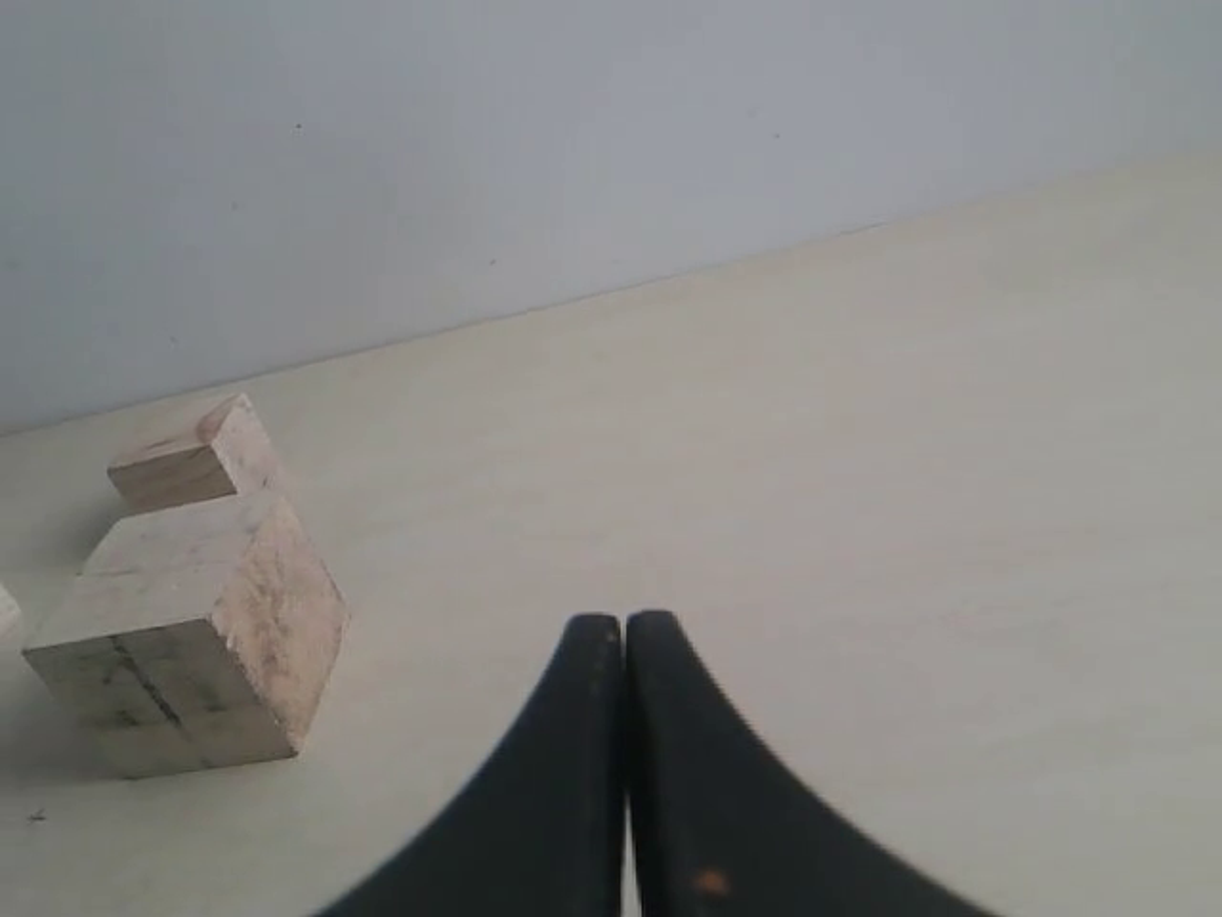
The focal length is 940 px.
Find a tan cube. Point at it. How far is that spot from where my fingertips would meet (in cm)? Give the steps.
Where the fingertips would meet: at (620, 686), depth ≈ 12.0 cm
Tan cube: at (188, 648), depth ≈ 35.0 cm
Ahead = object depth − fingertip depth = 35.0 − 12.0 = 23.0 cm
Right of the fingertips ≈ -15.7 cm
Down from the fingertips ≈ 5.0 cm
Distance = √(ahead² + right² + down²) = √(23.0² + (-15.7)² + 5.0²) = 28.3 cm
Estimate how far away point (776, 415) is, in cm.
50.1
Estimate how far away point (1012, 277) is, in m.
0.562
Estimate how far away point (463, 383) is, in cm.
61.7
